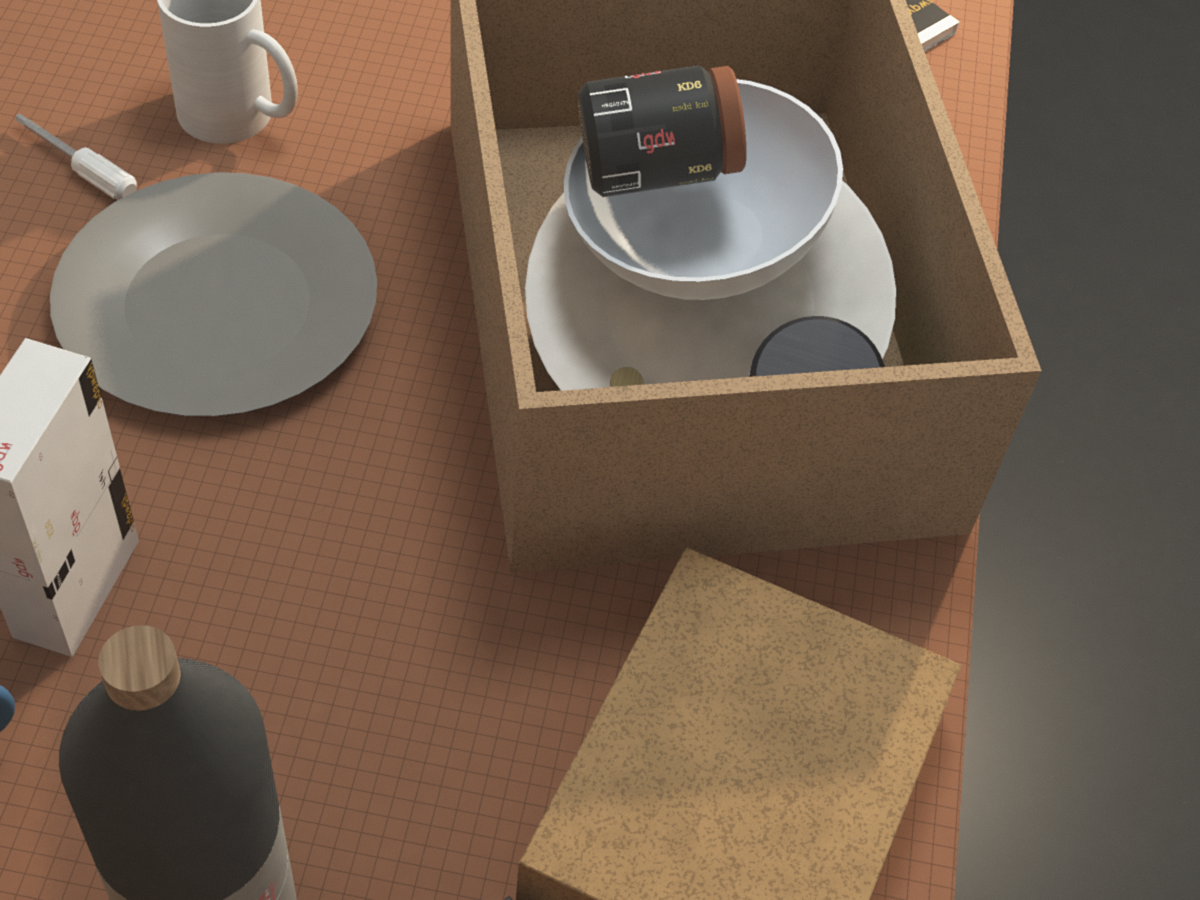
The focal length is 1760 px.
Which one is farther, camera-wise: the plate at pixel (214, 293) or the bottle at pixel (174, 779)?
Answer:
plate
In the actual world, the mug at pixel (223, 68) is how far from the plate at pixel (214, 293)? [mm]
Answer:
165
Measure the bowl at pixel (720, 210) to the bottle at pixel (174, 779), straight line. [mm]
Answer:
609
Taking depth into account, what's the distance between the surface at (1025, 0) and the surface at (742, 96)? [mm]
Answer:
1806
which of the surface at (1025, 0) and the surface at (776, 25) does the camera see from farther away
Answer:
surface at (1025, 0)
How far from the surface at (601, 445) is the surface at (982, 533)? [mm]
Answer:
1298
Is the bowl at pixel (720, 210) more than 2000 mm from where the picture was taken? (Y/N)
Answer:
N
